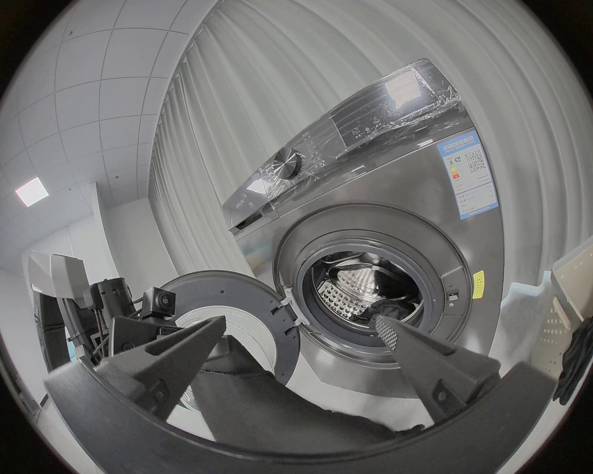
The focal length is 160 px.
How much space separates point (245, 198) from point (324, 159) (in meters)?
0.231

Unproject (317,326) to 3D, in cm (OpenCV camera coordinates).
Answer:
(6.2, 26.2, 42.9)

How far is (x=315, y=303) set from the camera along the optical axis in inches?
17.47

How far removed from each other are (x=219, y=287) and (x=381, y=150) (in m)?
0.426

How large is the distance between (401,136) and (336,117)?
0.344ft

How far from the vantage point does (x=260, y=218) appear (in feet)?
1.256

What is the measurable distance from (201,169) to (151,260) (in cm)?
314.3

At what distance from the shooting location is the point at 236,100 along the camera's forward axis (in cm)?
78.2

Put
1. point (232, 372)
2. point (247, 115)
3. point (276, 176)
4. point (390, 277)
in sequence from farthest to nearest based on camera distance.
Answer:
point (247, 115) > point (390, 277) > point (276, 176) > point (232, 372)

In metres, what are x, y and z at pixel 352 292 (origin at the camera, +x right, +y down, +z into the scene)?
(0.246, 0.244, 0.668)

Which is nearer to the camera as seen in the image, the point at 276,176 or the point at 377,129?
the point at 377,129

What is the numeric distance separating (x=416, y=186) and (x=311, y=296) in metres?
0.371

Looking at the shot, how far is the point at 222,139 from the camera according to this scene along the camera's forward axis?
3.083 feet

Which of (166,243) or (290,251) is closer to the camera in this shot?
(290,251)

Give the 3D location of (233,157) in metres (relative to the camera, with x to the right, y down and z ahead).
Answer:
(-0.409, -0.520, 0.941)

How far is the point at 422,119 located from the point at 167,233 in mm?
3605

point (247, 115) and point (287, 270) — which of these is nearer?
point (287, 270)

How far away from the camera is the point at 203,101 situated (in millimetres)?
933

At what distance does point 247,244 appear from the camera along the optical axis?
1.496 ft

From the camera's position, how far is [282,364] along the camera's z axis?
393 mm

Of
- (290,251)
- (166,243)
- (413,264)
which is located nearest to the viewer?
(413,264)

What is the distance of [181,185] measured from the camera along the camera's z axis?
1552mm

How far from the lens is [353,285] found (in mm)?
664
